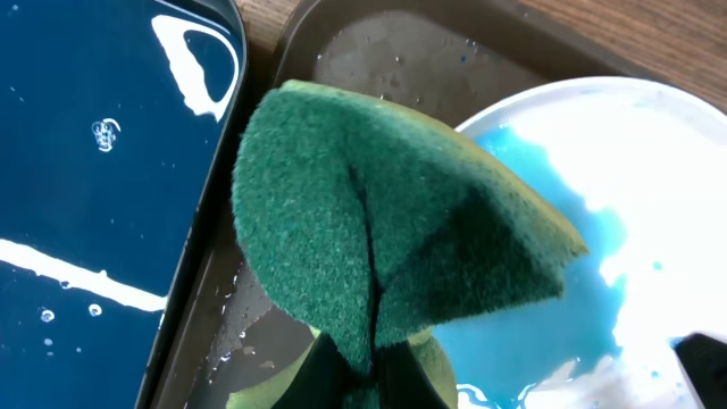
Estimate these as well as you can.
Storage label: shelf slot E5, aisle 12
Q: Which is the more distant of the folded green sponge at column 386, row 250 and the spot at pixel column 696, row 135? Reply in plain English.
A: Of the folded green sponge at column 386, row 250 and the spot at pixel column 696, row 135, the more distant from the viewpoint is the spot at pixel column 696, row 135.
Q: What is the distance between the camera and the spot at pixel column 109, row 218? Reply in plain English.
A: From the look of it, the spot at pixel column 109, row 218 is 152 millimeters from the camera.
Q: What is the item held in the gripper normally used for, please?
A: Scrubbing and washing dishes
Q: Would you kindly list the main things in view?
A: Sponge, gripper, brown tray, white dish, blue liquid, wooden surface
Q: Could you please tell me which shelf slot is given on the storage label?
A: Slot E5
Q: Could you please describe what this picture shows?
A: A dark gripper pinches a folded green scouring sponge above a wet brown tray, with a white round dish on the right and a container of blue liquid on the left.
